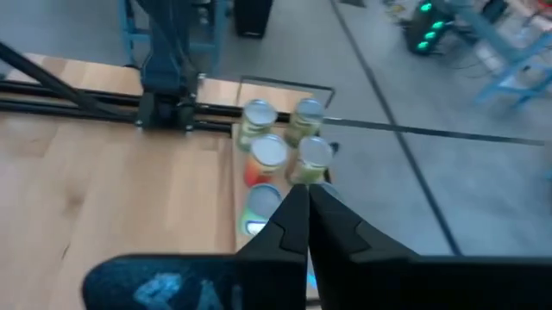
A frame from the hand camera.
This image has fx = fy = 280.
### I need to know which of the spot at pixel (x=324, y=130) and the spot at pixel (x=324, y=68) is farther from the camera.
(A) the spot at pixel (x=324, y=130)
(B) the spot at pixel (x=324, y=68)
(B) the spot at pixel (x=324, y=68)

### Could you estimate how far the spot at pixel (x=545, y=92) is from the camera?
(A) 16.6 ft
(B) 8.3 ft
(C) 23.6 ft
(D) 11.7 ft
(D) 11.7 ft

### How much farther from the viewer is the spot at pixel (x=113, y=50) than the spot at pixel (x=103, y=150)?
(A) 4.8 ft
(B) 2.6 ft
(A) 4.8 ft

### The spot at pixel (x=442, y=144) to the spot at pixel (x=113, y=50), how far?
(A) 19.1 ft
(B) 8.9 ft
(B) 8.9 ft

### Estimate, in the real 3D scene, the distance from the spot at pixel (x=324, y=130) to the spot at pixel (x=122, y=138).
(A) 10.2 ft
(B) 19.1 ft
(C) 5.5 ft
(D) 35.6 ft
(C) 5.5 ft

